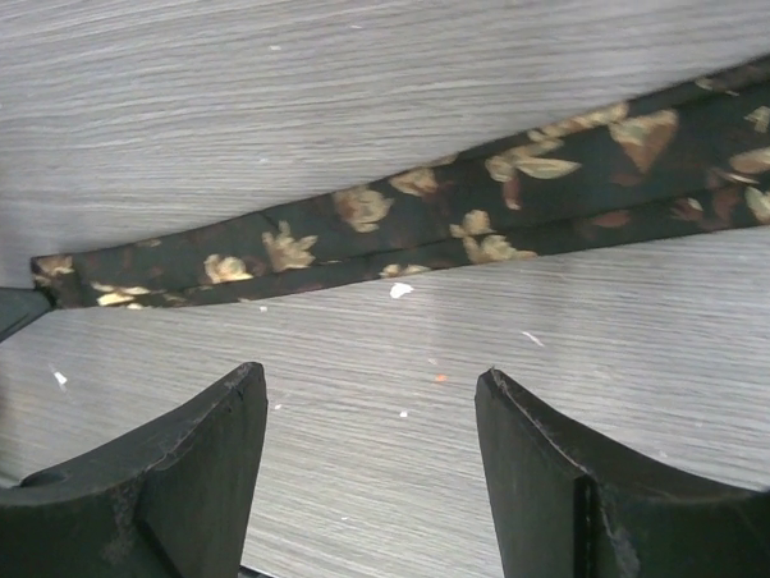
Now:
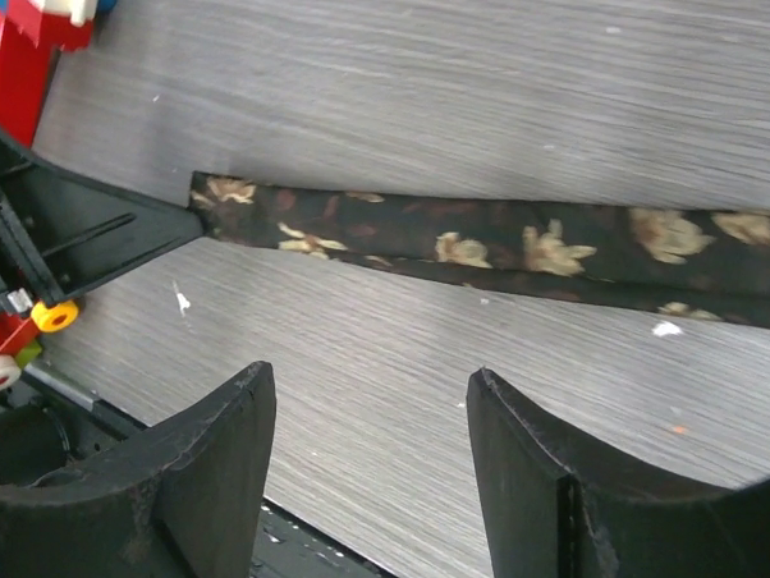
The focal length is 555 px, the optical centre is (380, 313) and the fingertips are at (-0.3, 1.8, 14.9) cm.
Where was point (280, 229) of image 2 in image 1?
[94, 287]
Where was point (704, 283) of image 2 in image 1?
[399, 241]
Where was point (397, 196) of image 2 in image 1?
[169, 236]
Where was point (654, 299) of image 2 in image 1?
[373, 267]
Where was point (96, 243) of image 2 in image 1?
out of view
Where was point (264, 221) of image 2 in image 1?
[82, 284]
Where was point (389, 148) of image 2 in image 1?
[158, 200]
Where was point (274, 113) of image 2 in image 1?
[74, 196]
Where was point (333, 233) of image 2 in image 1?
[134, 280]
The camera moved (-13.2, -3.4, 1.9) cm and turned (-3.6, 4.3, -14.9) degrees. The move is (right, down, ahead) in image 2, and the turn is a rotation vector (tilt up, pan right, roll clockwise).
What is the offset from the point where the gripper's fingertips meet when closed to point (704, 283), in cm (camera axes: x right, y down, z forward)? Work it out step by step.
Same point in image 1: (399, 241)
Lens distortion: small
Without the rotation = (399, 241) rotated by (3.6, -4.3, 14.9) degrees = (380, 208)
Shift in x = 380 - 704 = -324 px
Pixels from centre = 380 - 380 = 0 px
Depth = (focal length * move right - pixels from centre * move ahead) / shift = (555 * (-13.2) - 0 * 1.9) / (-324) = (-7326 - 0) / (-324) = -7326 / (-324) = 22.6 cm
Right of the camera = (x - centre x) * depth / focal length = (704 - 380) * 22.6 / 555 = 13.2 cm
Down from the camera = (y - centre y) * depth / focal length = (283 - 313) * 22.6 / 555 = -1.2 cm
From the fingertips = (right, down, depth) - fingertips = (13.2, -1.2, 22.6) - (-0.3, 1.8, 14.9) = (13.5, -3.0, 7.7) cm
If I closed now, would that point be between the fingertips? no
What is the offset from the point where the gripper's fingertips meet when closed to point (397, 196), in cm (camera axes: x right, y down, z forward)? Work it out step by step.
Same point in image 1: (169, 236)
Lens distortion: small
Without the rotation = (169, 236) rotated by (3.6, -4.3, 14.9) degrees = (150, 138)
Shift in x = 150 - 397 = -247 px
Pixels from centre = 150 - 380 = -230 px
Depth = (focal length * move right - pixels from centre * move ahead) / shift = (555 * (-13.2) - (-230) * 1.9) / (-247) = (-7326 - (-437)) / (-247) = -6889 / (-247) = 27.9 cm
Right of the camera = (x - centre x) * depth / focal length = (397 - 380) * 27.9 / 555 = 0.9 cm
Down from the camera = (y - centre y) * depth / focal length = (196 - 313) * 27.9 / 555 = -5.9 cm
From the fingertips = (right, down, depth) - fingertips = (0.9, -5.9, 27.9) - (-0.3, 1.8, 14.9) = (1.2, -7.7, 13.0) cm
If I closed now, would that point be between the fingertips? no
